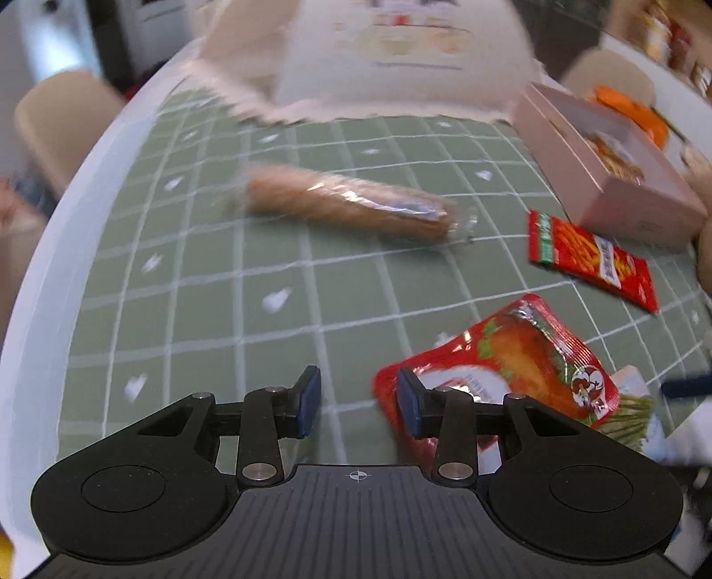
**Quick one: depth of the biscuit roll at (351,205)?**
22.1 cm

**Need depth of the large white paper bag at (400,53) from the camera.**
32.4 cm

**Could you estimate how far the green checked tablecloth at (200,276) is from the camera?**
21.6 cm

